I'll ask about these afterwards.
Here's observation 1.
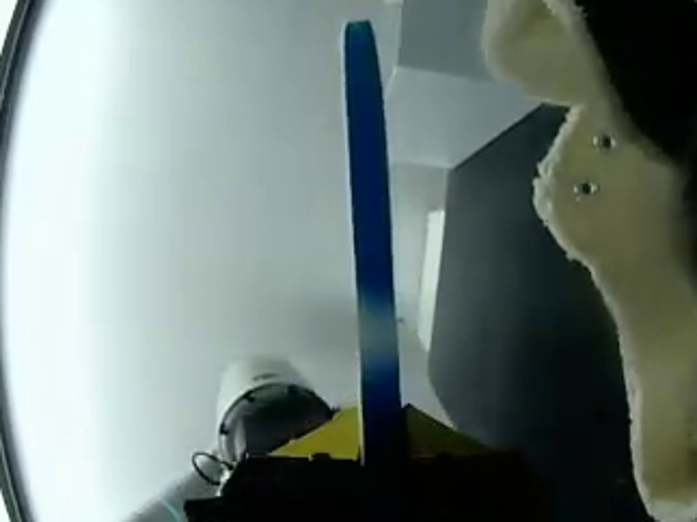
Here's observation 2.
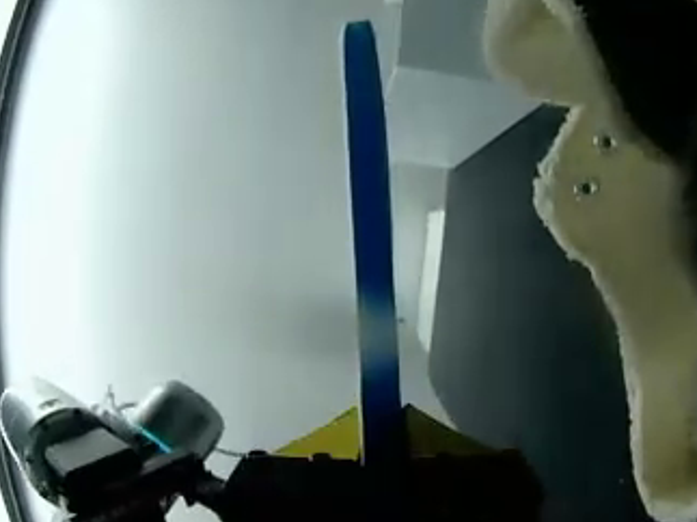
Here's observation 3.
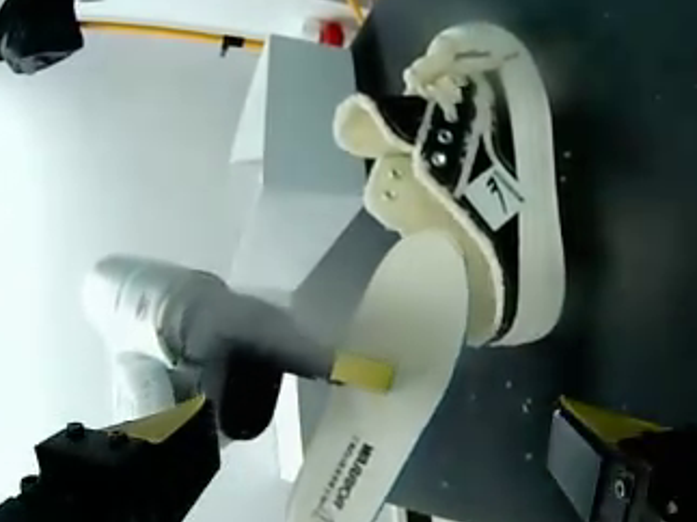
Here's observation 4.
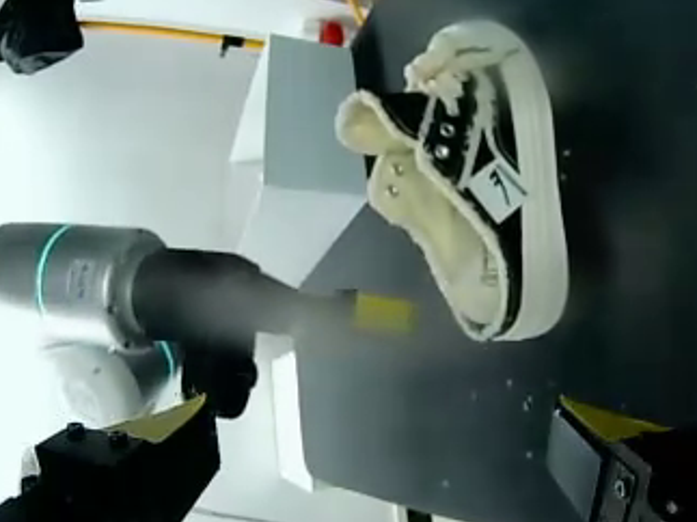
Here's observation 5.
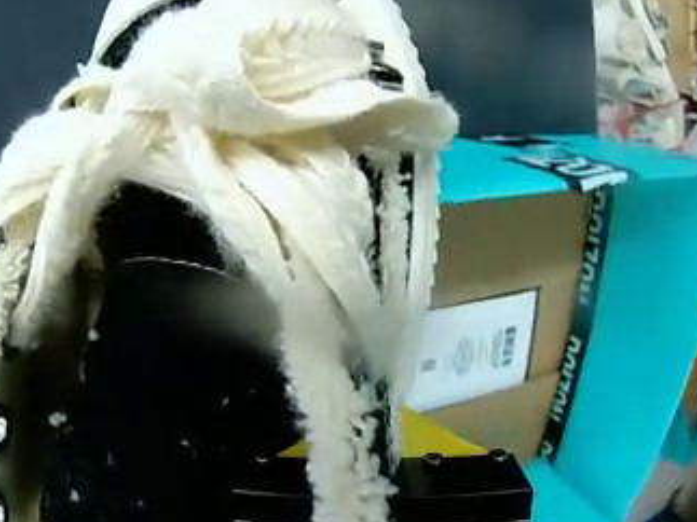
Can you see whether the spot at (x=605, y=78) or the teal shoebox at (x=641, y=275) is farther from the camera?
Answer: the spot at (x=605, y=78)
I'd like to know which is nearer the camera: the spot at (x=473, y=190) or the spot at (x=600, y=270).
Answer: the spot at (x=473, y=190)
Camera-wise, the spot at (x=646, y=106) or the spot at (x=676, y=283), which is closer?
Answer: the spot at (x=676, y=283)
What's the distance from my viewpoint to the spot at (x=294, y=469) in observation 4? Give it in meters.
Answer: ~1.43 m
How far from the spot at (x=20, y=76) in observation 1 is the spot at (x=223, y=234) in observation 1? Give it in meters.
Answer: ~1.31 m
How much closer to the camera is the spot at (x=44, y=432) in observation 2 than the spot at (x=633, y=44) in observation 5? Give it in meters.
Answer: 0.81 m
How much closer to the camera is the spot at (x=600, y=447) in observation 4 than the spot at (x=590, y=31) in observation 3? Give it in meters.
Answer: 0.18 m
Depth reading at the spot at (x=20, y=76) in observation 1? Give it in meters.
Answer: ~1.58 m
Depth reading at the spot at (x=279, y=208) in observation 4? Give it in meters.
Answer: ~0.59 m
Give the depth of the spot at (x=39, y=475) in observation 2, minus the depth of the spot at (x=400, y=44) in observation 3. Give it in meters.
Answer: -0.25 m
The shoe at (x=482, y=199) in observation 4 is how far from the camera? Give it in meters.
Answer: ~0.28 m
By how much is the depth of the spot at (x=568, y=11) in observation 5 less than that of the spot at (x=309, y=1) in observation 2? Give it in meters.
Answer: 1.21 m
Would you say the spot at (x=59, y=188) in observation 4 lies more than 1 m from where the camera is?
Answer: yes
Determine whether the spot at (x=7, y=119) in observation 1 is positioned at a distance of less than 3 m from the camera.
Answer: yes
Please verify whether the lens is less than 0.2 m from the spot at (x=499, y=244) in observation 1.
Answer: no
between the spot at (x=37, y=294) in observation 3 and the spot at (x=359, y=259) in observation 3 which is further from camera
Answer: the spot at (x=37, y=294) in observation 3
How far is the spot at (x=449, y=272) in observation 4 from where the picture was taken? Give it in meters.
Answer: ~0.32 m
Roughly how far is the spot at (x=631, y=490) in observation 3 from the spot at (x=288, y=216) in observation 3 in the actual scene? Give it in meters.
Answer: ~0.58 m
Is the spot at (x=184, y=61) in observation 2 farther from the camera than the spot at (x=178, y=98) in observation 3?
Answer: no
